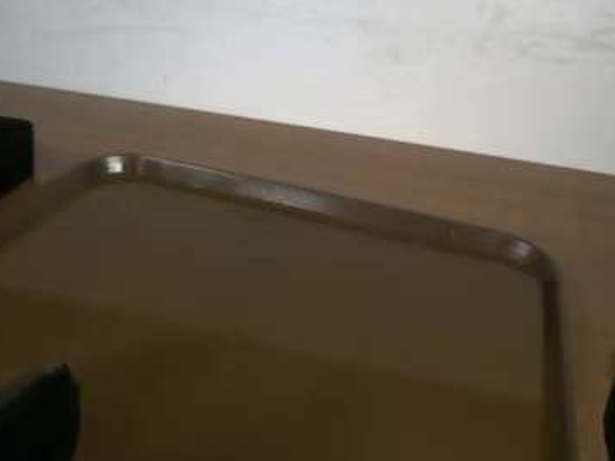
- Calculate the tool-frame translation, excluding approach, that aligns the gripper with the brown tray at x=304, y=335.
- Left by 0.9 in / down by 6.1 in.
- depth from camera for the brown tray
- 13.6 in.
